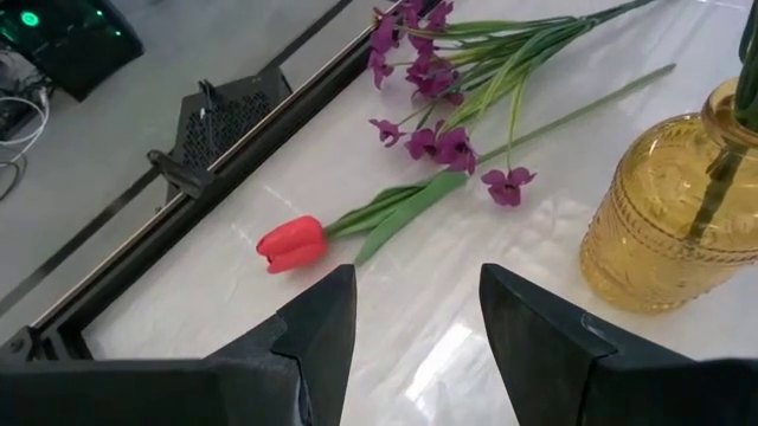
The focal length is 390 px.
1. To drag the amber vase at (669, 225) toward the centre of the photo, which way should it be pulled, left or right?
left
2. After rotating the frame by 180°, which direction from the red tulip at (290, 241), right or left, would you look to find the amber vase at (669, 225)?
left
3. If someone wrongly assumed the amber vase at (669, 225) and the red tulip at (290, 241) were equally far from the camera, would they underestimate or overestimate how big the red tulip at (290, 241) is compared with the amber vase at (669, 225)?
underestimate
